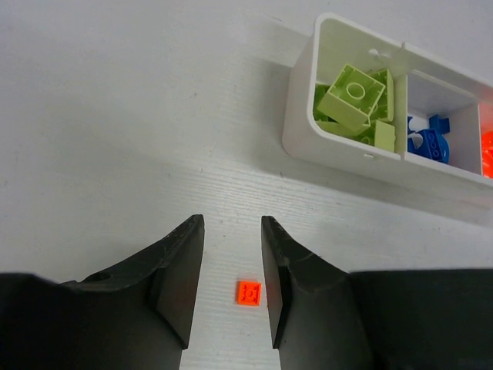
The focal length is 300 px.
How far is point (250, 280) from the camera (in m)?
0.221
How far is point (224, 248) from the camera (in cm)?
21.9
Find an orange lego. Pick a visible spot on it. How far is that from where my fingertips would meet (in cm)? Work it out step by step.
Where the fingertips would meet: at (236, 222), depth ≈ 14.9 cm
Orange lego: at (249, 289), depth ≈ 21.7 cm
Forward = object depth − fingertip depth = 21.7 − 14.9 = 6.8 cm
Right of the fingertips ≈ 0.6 cm
Down from the fingertips ≈ 5.6 cm
Total distance = √(forward² + right² + down²) = √(6.8² + 0.6² + 5.6²) = 8.8 cm
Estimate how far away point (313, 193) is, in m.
0.252
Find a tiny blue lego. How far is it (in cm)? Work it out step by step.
Position in the image: (439, 123)
Edge pixels: (429, 124), (449, 124)
Apparent span = 449 − 429 = 20 px
Real span ≈ 2.0 cm
Distance = focal length × real span / apparent span = 300 × 2.0 / 20 = 30.0 cm
